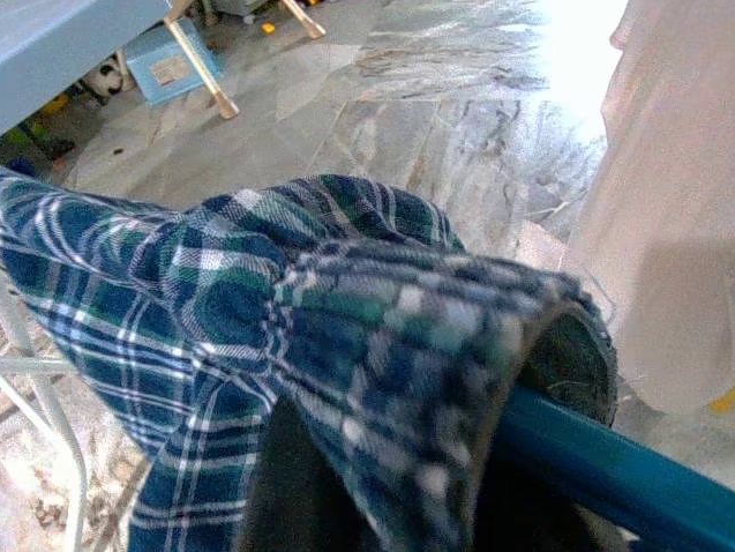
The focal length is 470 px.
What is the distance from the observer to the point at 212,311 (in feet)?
0.249

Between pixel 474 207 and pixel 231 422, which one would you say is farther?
pixel 474 207

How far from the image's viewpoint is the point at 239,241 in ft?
0.256

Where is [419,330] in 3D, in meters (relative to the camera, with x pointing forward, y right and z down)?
(0.071, 0.008, 0.008)

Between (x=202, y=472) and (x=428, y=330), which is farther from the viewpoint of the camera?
(x=202, y=472)

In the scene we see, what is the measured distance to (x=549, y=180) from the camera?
1.120 m

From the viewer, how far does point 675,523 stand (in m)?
0.064

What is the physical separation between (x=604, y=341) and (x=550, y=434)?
0.064 ft

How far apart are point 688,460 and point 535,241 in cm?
49.2

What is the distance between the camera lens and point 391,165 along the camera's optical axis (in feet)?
4.093

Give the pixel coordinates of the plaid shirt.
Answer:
[286,333]

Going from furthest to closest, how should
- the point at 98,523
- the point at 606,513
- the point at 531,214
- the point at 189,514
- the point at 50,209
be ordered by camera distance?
the point at 531,214
the point at 98,523
the point at 50,209
the point at 189,514
the point at 606,513

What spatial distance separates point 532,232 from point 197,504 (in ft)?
3.416

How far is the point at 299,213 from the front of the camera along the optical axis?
0.276ft

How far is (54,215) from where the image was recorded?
12.7 centimetres

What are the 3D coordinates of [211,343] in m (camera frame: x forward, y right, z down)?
(0.078, -0.026, 0.011)

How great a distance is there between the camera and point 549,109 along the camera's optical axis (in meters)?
1.260

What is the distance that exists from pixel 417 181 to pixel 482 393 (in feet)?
3.820
